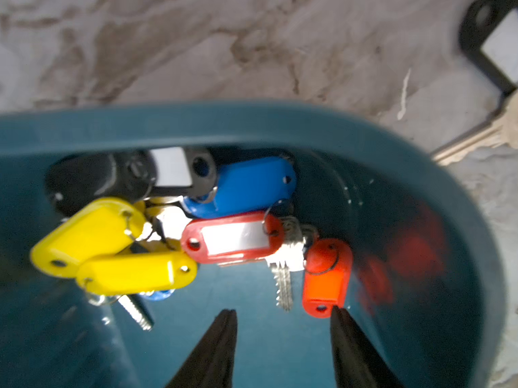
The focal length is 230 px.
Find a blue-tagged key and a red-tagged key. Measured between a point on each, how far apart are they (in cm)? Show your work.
Blue-tagged key: pixel (256, 182), depth: about 9.6 cm
Red-tagged key: pixel (247, 236), depth: about 10.5 cm
Difference across the image: about 2.3 cm
Depth difference = 10.5 - 9.6 = 0.9 cm
Straight-line distance = sqrt(difference across the image^2 + depth difference^2) = sqrt(2.3^2 + 0.9^2) = 2.5 cm
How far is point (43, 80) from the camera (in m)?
0.091
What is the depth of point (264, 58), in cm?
8.9
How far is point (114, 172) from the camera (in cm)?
8.8
